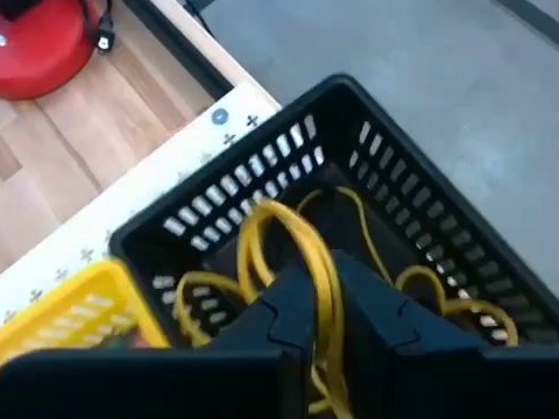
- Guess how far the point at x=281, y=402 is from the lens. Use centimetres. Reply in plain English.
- In this image, the depth of the point at x=281, y=402 is roughly 3.5cm.
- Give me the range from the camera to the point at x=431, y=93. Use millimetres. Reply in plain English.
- The point at x=431, y=93 lies at roughly 1226mm from the camera.
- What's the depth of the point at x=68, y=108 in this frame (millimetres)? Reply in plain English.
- Measured from the camera, the point at x=68, y=108 is 387mm away.
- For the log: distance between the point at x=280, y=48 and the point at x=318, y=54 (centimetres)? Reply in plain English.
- The estimated distance from the point at x=318, y=54 to the point at x=280, y=48 is 13.7cm.
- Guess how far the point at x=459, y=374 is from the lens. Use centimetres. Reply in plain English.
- The point at x=459, y=374 sits 4.1cm from the camera.
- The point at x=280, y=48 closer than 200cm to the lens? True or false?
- true
